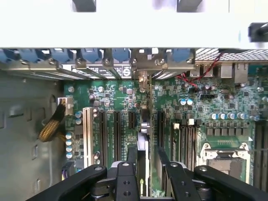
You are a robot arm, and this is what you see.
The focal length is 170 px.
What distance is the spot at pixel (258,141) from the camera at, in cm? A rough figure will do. 24cm
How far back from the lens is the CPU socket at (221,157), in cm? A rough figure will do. 24cm
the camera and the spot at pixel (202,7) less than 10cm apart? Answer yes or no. no
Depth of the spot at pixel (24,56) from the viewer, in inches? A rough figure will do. 4in
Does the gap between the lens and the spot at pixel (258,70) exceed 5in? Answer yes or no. yes
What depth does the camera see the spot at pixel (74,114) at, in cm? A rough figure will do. 23cm
